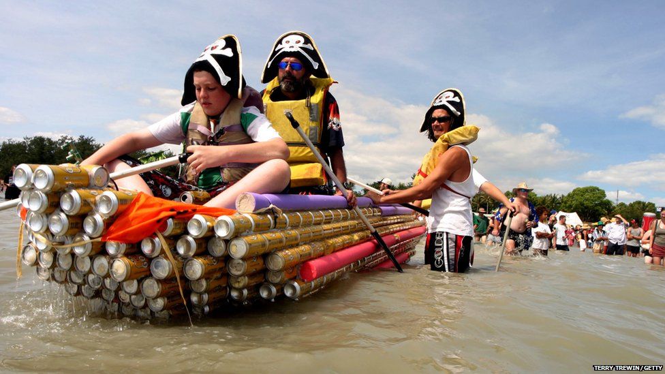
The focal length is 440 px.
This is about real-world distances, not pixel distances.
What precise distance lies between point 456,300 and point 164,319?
204 cm

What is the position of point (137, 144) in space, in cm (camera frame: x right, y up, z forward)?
(-139, 30, 318)

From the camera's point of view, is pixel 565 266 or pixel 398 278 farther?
pixel 565 266

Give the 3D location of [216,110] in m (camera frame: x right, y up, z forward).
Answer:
(-0.85, 0.57, 3.27)

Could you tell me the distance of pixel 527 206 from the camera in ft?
30.8

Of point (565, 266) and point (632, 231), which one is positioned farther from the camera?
point (632, 231)

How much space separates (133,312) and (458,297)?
2.30m

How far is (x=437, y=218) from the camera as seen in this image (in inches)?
178

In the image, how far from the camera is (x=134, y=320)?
2.51 m

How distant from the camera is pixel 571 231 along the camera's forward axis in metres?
25.8

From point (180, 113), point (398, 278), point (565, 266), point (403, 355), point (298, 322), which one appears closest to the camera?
point (403, 355)

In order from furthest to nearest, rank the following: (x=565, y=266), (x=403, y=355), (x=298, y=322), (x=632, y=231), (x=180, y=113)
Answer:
1. (x=632, y=231)
2. (x=565, y=266)
3. (x=180, y=113)
4. (x=298, y=322)
5. (x=403, y=355)

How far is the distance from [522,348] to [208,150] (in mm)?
2121

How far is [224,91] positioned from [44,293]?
1858 mm

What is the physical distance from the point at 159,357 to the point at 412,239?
15.9ft

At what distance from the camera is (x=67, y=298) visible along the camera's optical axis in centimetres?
264

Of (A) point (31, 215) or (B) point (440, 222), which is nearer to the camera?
(A) point (31, 215)

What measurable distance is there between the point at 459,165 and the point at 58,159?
197 feet

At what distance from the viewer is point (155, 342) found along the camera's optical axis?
215 cm

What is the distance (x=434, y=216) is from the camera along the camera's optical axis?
4.57 metres

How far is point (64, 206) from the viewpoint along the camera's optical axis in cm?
211

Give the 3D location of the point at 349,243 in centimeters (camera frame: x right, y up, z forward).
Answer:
(14, -49, 385)

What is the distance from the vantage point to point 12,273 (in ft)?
12.8
